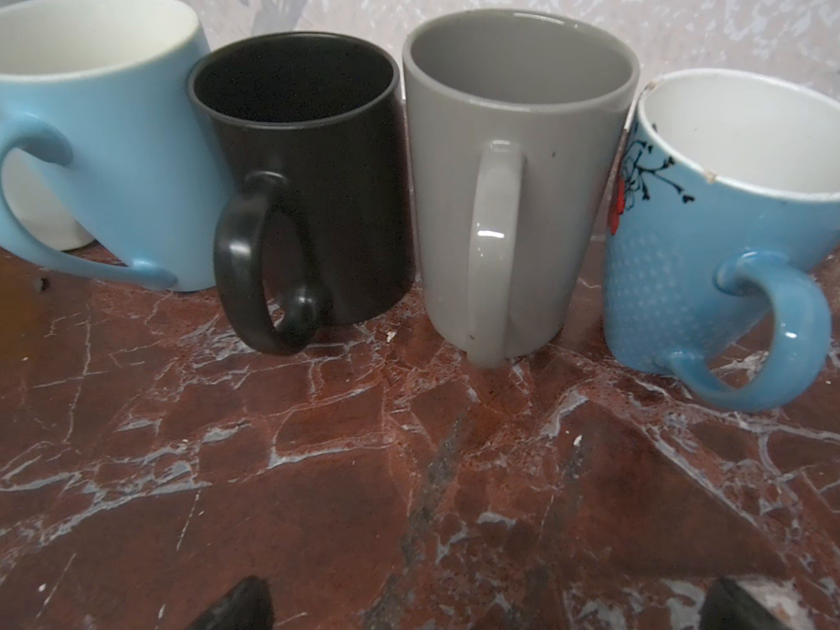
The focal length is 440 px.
Please say if the light blue cup at pixel (756,169) is on the left or right of the tool.
Answer:
Right.
Gripper needs to go left or right to reach the mug at pixel (519,82)?
Answer:
Right.
In the left-right direction, how far is the handle at pixel (28,133) from the fingers?
Answer:
Left by 0.148 m.
The mug at pixel (519,82) - up or down from the tool axis in the wrist image?
Answer:
Up.
